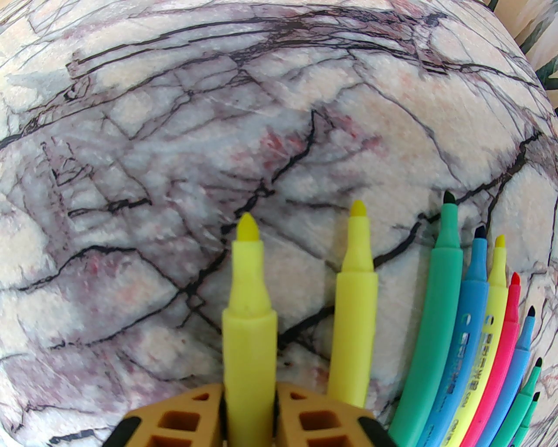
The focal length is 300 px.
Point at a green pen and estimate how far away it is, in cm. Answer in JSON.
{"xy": [446, 258], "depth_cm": 9.3}
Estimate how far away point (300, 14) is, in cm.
12.8
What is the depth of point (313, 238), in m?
0.105
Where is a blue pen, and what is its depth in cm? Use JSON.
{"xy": [473, 293], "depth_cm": 9.1}
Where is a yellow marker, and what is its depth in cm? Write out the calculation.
Position in the image: (249, 317)
Edges: (222, 330), (277, 330)
Span in the image = 277 - 222 = 55 px
Physical span ~ 1.4 cm
Depth = focal length * physical span / span in the image = 300 * 1.4 / 55 = 7.6 cm
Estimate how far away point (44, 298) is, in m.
0.097
